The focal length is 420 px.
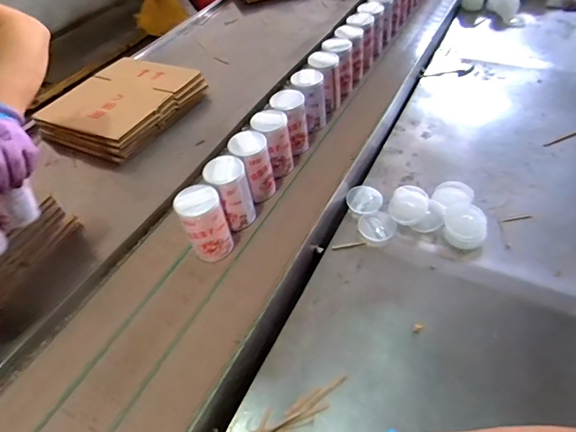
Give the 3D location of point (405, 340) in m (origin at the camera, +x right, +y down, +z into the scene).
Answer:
(0.165, 0.173, 0.587)

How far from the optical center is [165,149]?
0.94 meters

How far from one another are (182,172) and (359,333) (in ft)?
1.58

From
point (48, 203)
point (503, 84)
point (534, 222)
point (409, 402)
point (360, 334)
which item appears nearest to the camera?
point (409, 402)

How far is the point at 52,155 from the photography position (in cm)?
95.0

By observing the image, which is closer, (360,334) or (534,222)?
(360,334)

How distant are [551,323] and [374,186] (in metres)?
0.37

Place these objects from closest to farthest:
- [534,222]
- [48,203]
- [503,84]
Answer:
1. [534,222]
2. [48,203]
3. [503,84]

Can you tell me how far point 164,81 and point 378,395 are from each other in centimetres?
84.3

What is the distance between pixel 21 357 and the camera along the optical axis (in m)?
0.60

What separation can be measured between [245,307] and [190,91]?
23.89 inches

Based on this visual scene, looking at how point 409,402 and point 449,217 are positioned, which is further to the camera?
point 449,217

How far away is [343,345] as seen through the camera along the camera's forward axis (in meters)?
0.60

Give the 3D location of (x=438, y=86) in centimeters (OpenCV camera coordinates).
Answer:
(36.8, -31.7, 100.0)

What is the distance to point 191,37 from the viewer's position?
49.75 inches

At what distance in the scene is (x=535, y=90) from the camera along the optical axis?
90.6 centimetres

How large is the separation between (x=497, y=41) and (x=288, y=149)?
0.76m

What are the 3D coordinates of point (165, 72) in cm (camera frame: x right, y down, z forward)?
(-30.7, -36.0, 104.5)

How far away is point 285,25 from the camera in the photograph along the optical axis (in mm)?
1358

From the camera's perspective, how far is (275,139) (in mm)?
740

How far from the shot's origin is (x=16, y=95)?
0.66 m

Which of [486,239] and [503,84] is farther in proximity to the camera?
[503,84]

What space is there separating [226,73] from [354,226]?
0.67 m
